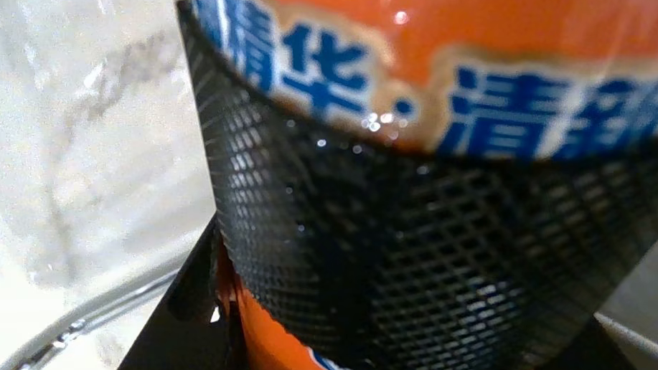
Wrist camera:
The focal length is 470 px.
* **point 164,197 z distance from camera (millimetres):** 443
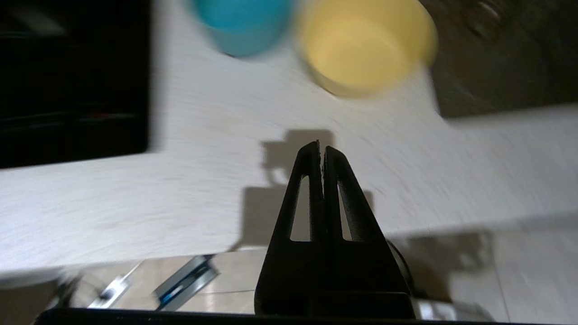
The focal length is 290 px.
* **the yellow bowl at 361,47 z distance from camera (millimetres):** 313
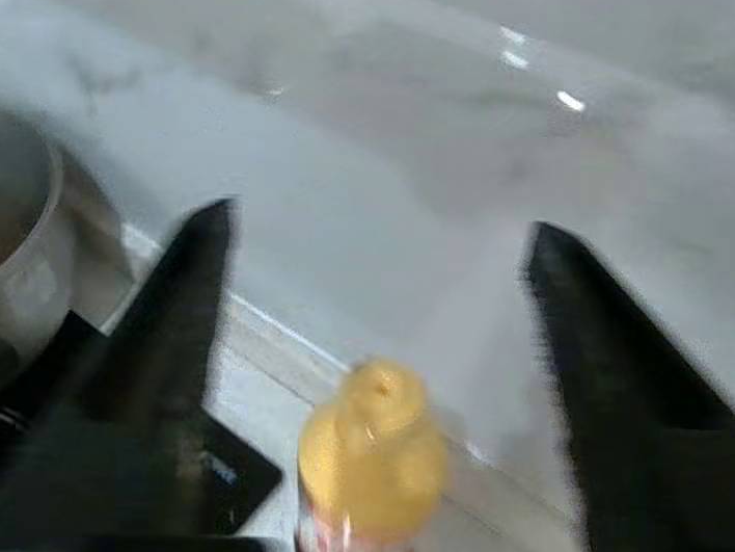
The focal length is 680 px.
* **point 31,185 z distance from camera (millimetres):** 436
